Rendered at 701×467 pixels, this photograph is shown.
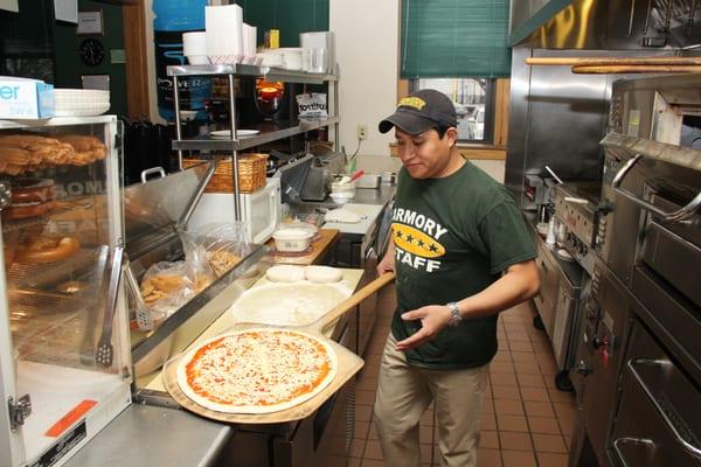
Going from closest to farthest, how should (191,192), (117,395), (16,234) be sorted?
(16,234)
(117,395)
(191,192)

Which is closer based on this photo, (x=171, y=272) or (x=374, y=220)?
(x=171, y=272)

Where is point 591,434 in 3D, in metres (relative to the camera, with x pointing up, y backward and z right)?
(-0.74, -2.11, 0.88)

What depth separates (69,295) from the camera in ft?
4.46

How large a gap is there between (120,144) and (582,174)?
3840 millimetres

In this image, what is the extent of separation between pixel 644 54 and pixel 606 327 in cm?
255

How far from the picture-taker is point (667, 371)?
1.52m

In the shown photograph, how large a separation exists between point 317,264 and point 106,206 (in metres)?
1.49

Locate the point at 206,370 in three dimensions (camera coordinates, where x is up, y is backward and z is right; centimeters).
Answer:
(-38, -159, -40)

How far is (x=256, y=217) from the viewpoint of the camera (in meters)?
2.69

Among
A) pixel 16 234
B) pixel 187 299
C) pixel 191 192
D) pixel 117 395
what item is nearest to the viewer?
pixel 16 234

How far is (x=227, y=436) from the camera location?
134 centimetres

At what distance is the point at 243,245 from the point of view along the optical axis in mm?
2500

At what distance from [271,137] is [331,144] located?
6.54 feet

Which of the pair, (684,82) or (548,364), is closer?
(684,82)

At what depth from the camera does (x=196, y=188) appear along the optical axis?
2.48 metres

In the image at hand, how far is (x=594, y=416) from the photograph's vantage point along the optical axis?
82.9 inches

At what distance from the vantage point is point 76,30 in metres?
4.52

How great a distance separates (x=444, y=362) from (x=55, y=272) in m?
1.10

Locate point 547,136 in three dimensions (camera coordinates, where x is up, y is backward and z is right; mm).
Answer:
(738, -4355, 1490)

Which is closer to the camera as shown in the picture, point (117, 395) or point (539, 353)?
point (117, 395)

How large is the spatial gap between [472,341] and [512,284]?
28 cm

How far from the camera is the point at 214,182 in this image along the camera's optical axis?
259cm
